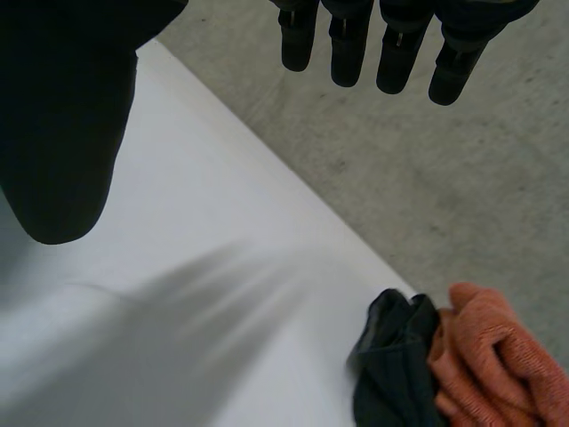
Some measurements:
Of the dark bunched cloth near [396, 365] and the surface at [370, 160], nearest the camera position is the dark bunched cloth near [396, 365].
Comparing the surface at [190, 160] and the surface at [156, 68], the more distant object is the surface at [156, 68].
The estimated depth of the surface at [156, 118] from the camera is 45.2 cm.
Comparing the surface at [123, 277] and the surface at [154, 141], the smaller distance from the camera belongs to the surface at [123, 277].
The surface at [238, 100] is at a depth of 72.6 cm.
